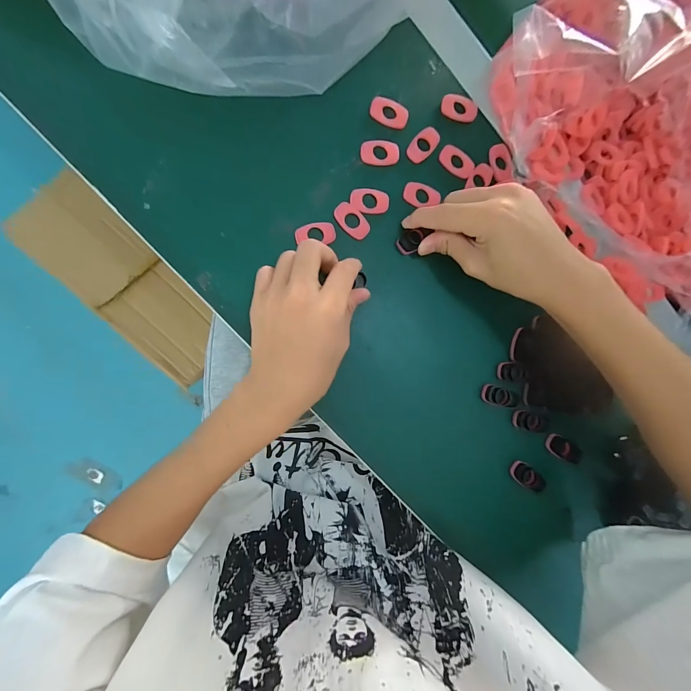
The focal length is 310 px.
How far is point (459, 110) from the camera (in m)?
0.27
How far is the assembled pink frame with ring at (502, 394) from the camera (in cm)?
28.5
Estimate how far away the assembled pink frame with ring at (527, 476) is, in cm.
29.0
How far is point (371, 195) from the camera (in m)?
0.26
